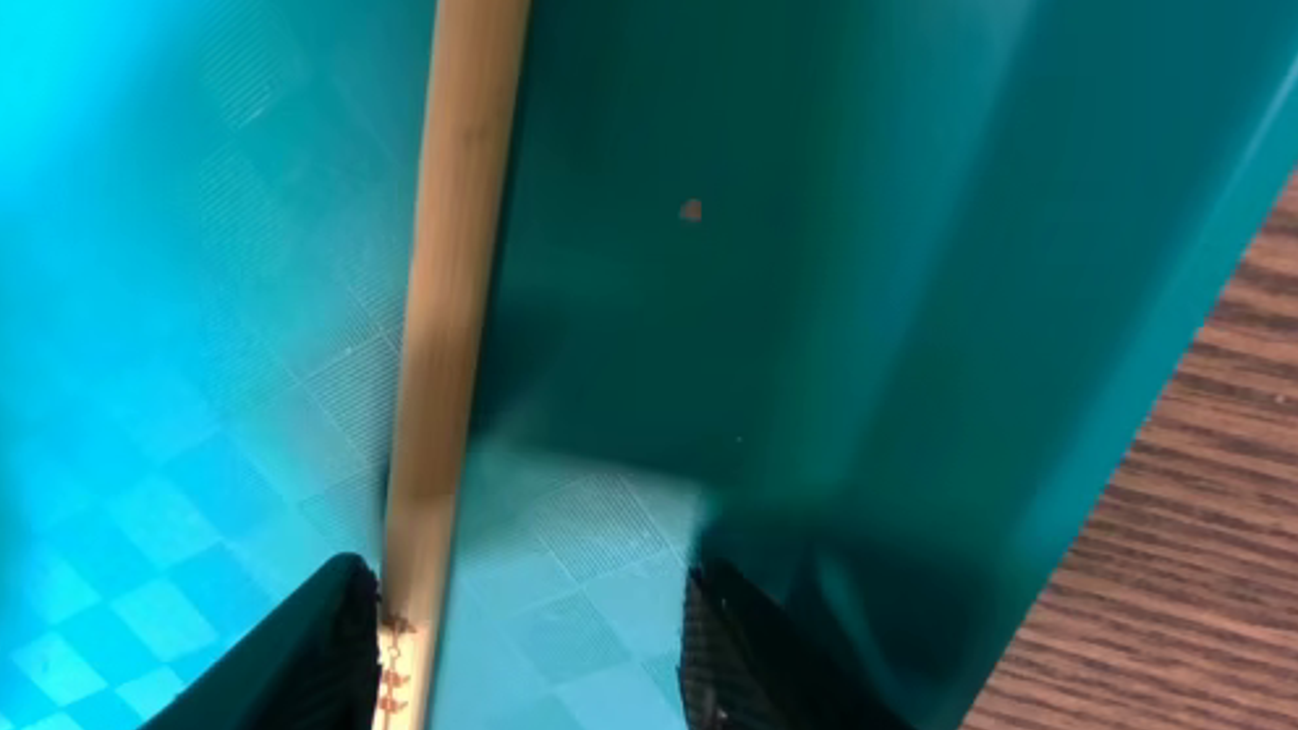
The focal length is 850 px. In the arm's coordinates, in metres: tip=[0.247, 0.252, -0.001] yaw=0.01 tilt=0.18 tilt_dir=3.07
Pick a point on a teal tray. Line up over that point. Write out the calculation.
Teal tray: pixel (972, 45)
Spot straight below the gripper: (534, 571)
Gap right in the picture ≈ 0.036 m
Gap up in the picture ≈ 0.062 m
Picture right, in the arm's axes = (cos(yaw), sin(yaw)) = (cos(0.01), sin(0.01)) = (1.000, 0.010)
Picture up, in the arm's axes = (-sin(yaw), cos(yaw)) = (-0.010, 1.000)
Move = gap right * picture right + gap up * picture up = 0.036 * (1.000, 0.010) + 0.062 * (-0.010, 1.000) = (0.035, 0.062) m
Target = tip + move = (0.247, 0.252) + (0.035, 0.062) = (0.282, 0.314) m
Distance to move = sqrt(0.035^2 + 0.062^2) = 0.071 m
Lined up before moving (within 0.02 m)? 0.071 >= 0.02, so no
